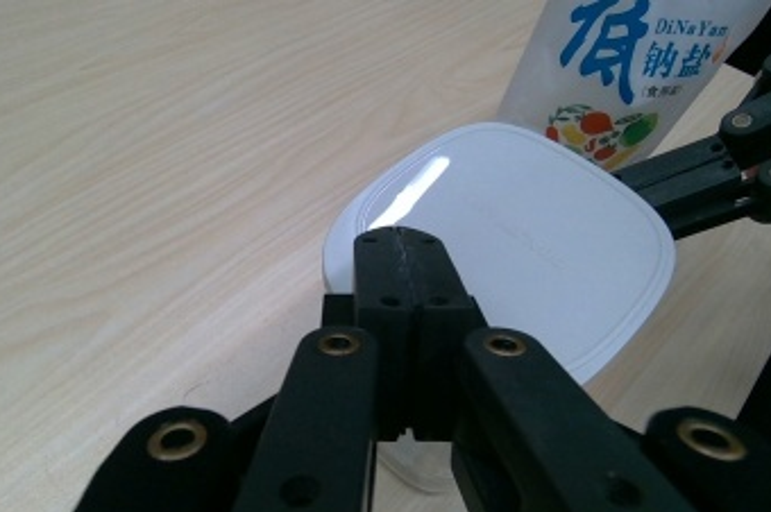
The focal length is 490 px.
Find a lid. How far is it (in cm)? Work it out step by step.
Location: (513, 227)
Opposite edges: (365, 189), (662, 294)
Size in pixels = √((662 − 365)² + (294 − 189)²) = 315 px
Real size ≈ 7.3 cm
Depth = focal length × real size ÷ size in pixels = 490 × 7.3 ÷ 315 = 11.4 cm
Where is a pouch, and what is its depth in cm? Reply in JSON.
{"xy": [640, 62], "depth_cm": 20.7}
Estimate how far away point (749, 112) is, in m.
0.161
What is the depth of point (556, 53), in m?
0.221
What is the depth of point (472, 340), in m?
0.076
